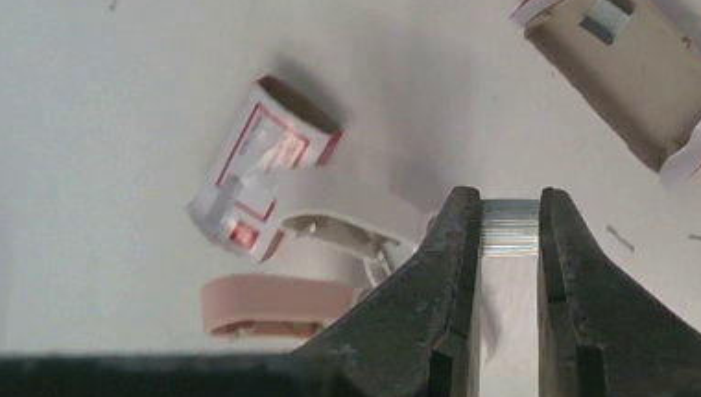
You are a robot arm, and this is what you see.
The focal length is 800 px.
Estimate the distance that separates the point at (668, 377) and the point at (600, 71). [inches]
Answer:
About 8.2 in apart.
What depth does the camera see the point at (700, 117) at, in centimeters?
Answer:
Approximately 24.1 cm.
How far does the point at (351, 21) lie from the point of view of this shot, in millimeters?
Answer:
The depth is 304 mm.
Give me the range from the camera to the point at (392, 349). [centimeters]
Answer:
I'd estimate 8.0 cm.
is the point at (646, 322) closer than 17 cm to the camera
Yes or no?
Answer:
yes
